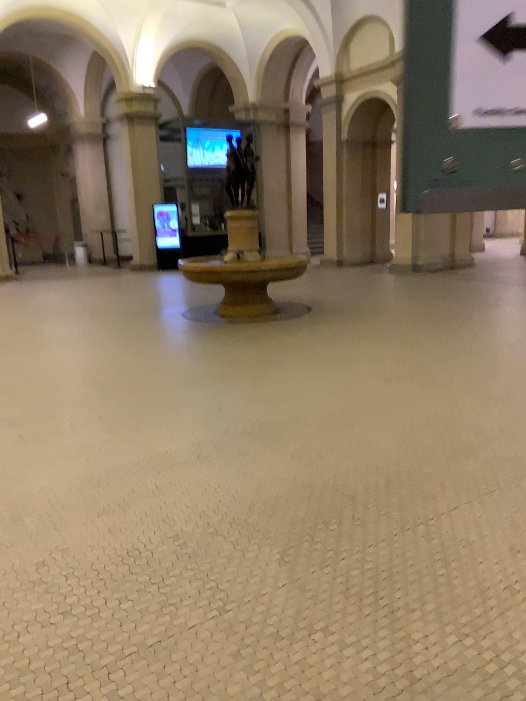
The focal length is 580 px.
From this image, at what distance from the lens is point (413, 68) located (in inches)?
24.6

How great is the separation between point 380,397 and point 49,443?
95.1 inches

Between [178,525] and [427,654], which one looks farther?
[178,525]

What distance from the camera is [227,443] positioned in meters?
3.72

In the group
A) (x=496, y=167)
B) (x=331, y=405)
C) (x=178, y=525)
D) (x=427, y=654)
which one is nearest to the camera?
(x=496, y=167)

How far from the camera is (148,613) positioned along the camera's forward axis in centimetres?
213

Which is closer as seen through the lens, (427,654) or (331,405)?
(427,654)

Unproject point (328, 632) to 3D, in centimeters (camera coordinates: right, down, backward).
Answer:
(23, 100, -201)

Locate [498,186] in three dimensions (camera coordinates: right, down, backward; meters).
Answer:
(0.25, -0.17, -0.62)

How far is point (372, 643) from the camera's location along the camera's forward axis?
195 cm

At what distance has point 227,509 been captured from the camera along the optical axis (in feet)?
9.44

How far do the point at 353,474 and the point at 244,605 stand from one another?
4.04ft

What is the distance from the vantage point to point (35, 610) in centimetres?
217

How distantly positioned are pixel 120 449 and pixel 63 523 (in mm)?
893

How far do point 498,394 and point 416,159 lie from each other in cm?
420

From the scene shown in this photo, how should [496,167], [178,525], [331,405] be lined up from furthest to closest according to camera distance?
[331,405] > [178,525] > [496,167]

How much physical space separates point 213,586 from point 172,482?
99 centimetres

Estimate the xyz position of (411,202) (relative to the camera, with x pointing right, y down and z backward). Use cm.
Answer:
(16, -15, -64)

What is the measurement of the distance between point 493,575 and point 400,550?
0.37 meters

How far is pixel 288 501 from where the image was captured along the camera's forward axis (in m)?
2.94

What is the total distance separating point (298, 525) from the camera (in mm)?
2699

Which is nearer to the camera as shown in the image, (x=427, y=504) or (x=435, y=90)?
(x=435, y=90)

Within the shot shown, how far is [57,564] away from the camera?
8.07 ft
